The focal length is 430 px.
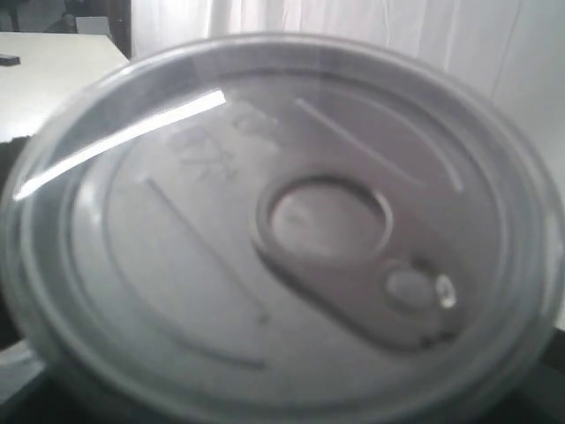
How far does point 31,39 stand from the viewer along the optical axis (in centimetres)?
202.3

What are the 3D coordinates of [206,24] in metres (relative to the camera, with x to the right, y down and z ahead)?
(-0.190, -0.428, 1.108)

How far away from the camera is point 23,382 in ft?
0.22

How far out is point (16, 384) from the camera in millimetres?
65

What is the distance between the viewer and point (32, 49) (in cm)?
181.4

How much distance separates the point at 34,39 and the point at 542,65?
223.5 centimetres

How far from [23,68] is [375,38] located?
139.7 cm

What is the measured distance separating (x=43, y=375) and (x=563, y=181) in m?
0.41

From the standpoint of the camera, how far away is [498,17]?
400 millimetres

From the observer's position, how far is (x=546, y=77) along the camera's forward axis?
36.7 centimetres

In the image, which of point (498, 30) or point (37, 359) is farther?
point (498, 30)

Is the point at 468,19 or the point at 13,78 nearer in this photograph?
the point at 468,19

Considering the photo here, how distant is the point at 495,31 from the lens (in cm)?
40.4

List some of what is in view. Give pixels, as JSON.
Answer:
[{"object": "pull-tab clear can", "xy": [282, 230]}]

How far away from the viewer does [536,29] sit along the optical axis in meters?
0.37

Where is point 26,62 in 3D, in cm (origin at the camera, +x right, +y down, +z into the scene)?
(-92.0, -47.4, 158.8)

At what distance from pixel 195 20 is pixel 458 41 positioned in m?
0.91

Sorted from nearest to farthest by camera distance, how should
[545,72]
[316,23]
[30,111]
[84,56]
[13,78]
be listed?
[545,72] < [316,23] < [30,111] < [13,78] < [84,56]
